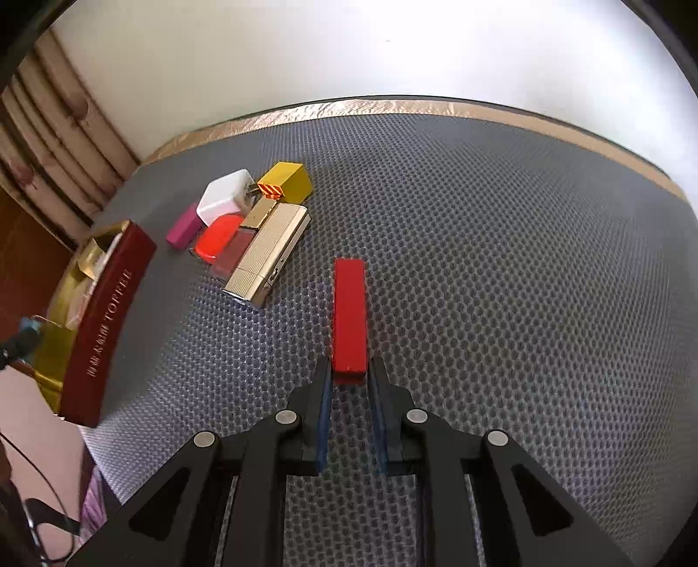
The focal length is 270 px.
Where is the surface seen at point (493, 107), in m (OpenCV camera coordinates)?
(0.209, -0.270, 0.269)

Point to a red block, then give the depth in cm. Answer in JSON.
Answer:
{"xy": [349, 313], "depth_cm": 11.7}

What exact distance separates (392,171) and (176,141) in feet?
1.70

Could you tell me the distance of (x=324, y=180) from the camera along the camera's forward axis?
240 millimetres

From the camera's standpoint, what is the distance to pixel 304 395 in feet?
0.29

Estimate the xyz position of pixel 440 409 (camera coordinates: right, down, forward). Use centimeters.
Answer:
(5.3, 6.3, 13.5)

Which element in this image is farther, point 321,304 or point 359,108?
point 359,108

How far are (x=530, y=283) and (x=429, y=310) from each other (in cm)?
8.1

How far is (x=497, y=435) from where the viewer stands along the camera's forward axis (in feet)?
0.20

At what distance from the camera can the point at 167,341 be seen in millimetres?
198

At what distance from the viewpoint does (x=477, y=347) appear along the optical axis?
14.9 centimetres

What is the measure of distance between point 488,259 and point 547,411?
0.11 metres

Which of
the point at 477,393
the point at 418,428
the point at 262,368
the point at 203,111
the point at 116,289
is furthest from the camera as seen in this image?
the point at 203,111

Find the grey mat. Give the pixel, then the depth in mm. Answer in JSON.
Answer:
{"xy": [502, 283], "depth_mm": 166}

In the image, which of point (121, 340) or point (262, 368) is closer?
point (262, 368)

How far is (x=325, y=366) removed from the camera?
105 mm

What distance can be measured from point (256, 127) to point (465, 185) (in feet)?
1.07

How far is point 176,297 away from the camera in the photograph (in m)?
0.22

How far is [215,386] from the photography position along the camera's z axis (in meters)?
0.17
